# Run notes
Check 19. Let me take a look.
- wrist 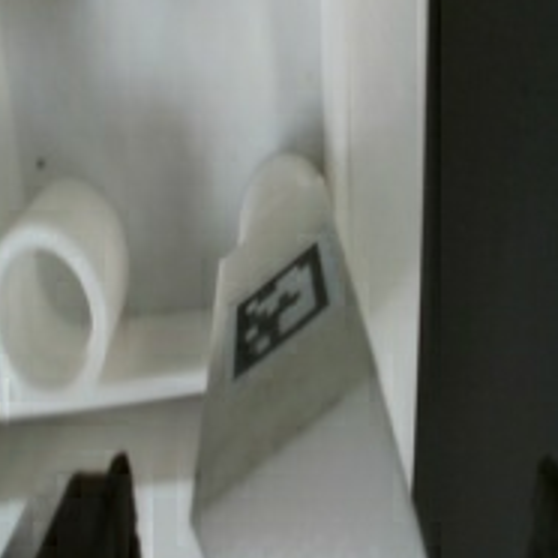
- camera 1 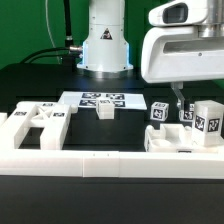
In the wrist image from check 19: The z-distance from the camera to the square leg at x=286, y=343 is 3.6 inches.
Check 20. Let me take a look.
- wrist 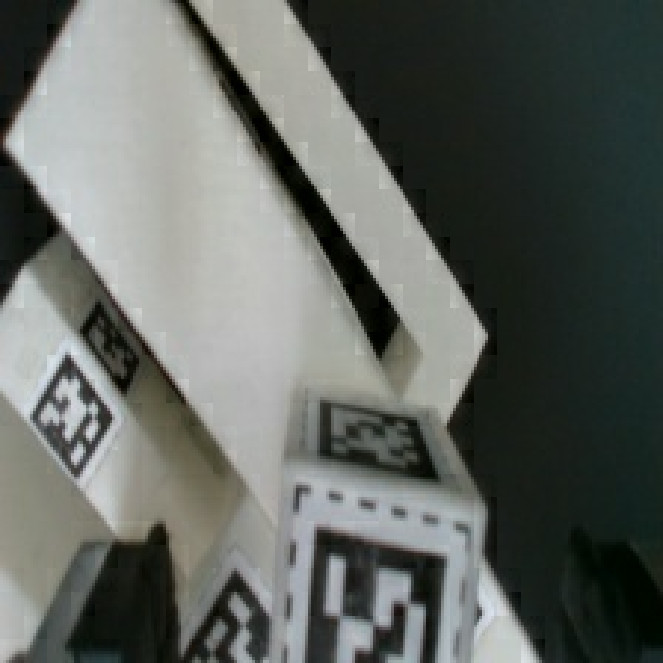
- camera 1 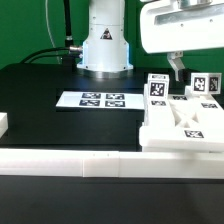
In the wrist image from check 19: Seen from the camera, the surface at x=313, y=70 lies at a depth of 5.9 inches.
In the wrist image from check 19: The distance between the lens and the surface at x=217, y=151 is 6.0 inches.
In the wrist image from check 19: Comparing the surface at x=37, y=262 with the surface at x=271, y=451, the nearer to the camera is the surface at x=271, y=451.
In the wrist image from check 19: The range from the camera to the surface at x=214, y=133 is 6.0 inches.
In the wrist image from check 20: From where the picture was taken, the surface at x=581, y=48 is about 8.0 inches away.
